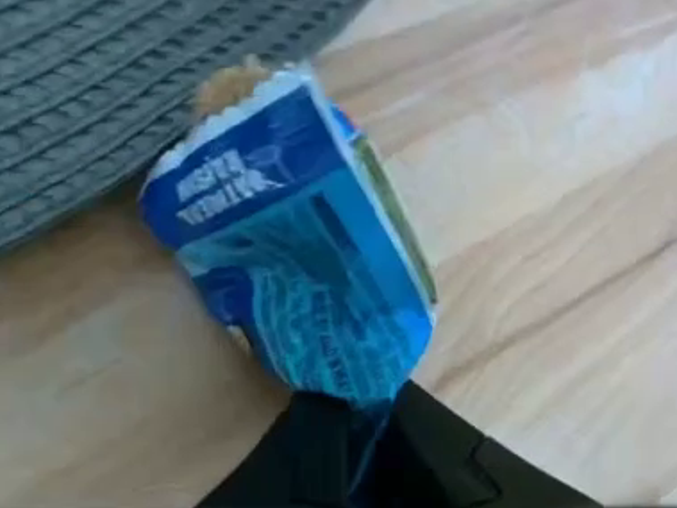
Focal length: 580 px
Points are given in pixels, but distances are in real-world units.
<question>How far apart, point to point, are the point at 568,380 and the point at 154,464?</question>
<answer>approximately 3.8 inches</answer>
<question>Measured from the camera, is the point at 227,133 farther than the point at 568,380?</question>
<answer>no</answer>
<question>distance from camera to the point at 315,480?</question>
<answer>approximately 2.5 inches</answer>
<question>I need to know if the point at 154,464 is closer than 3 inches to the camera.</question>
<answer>no</answer>
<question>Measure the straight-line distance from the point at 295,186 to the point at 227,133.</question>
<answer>approximately 0.5 inches</answer>
